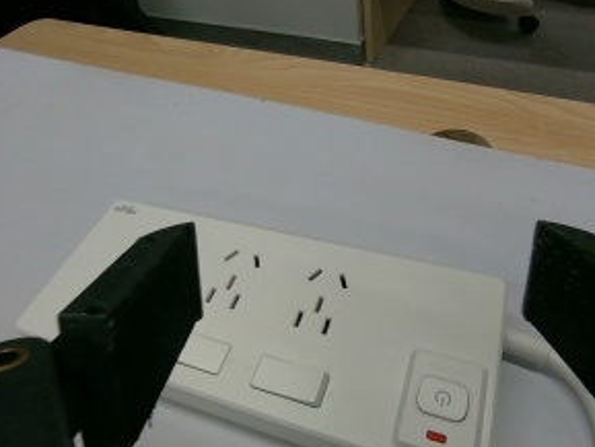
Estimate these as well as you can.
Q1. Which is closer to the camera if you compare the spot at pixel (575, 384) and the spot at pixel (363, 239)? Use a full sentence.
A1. Of the spot at pixel (575, 384) and the spot at pixel (363, 239), the lower depth value goes to the spot at pixel (575, 384).

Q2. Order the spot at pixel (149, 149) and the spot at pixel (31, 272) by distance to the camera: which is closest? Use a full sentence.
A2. Comparing the spot at pixel (149, 149) and the spot at pixel (31, 272), the smaller distance from the camera belongs to the spot at pixel (31, 272).

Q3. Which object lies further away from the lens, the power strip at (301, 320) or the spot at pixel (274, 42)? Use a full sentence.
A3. Of the power strip at (301, 320) and the spot at pixel (274, 42), the more remote from the camera is the spot at pixel (274, 42).

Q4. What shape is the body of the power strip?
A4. A flat rectangle

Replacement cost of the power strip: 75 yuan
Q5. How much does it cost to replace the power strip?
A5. 75 yuan

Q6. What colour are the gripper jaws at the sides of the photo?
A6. The gripper jaws are black.

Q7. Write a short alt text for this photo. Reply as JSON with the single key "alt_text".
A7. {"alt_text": "A white power strip on a table, seen between two black gripper jaws."}

